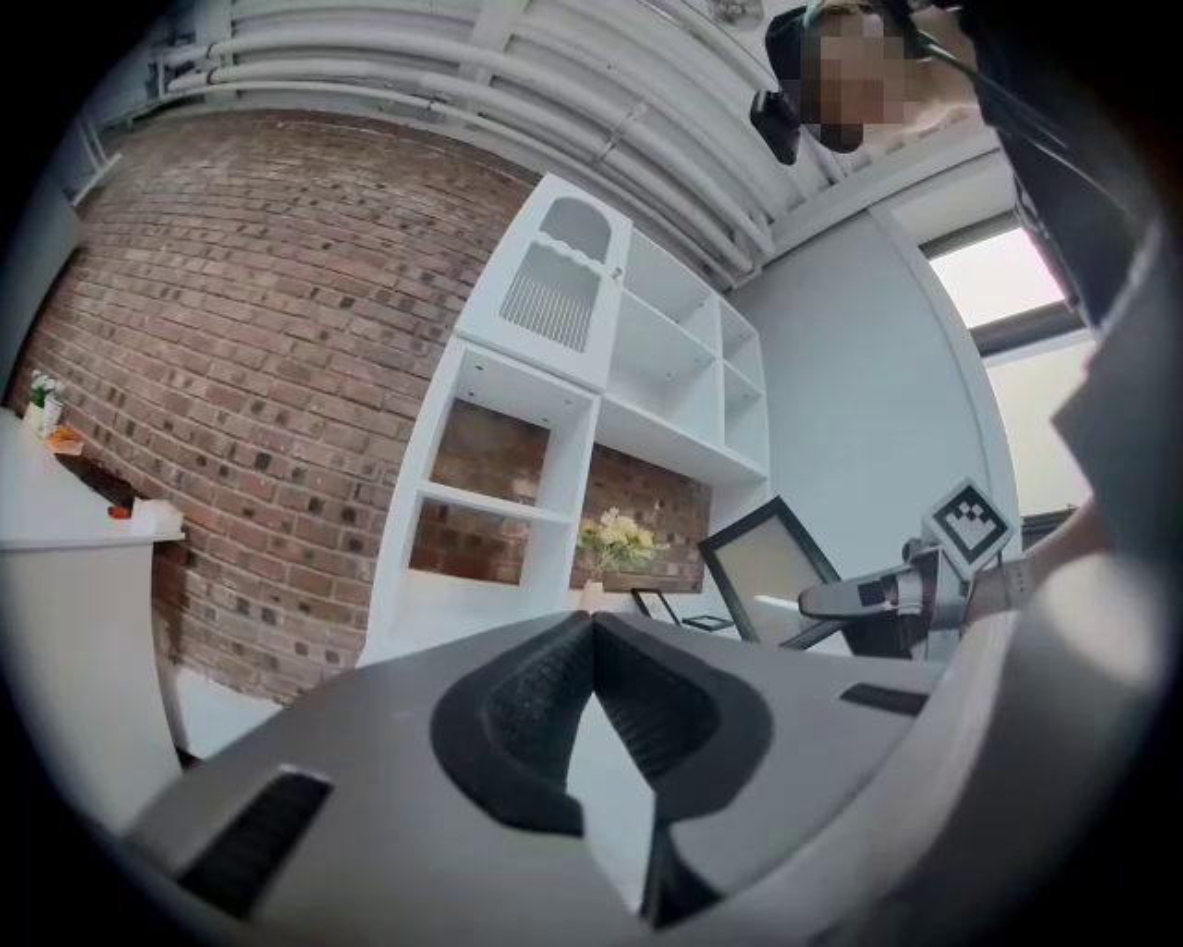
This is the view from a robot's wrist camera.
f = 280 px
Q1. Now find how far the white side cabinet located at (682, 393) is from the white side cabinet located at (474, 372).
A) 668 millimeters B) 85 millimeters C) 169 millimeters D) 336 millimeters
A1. A

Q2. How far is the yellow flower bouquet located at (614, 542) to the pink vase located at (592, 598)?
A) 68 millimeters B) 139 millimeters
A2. B

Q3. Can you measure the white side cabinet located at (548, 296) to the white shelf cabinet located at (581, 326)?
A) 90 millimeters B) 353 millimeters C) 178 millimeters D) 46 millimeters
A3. A

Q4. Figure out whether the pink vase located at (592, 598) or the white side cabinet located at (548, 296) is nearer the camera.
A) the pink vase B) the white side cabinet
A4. B

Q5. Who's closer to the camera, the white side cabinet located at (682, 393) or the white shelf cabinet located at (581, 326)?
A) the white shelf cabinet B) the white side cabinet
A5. A

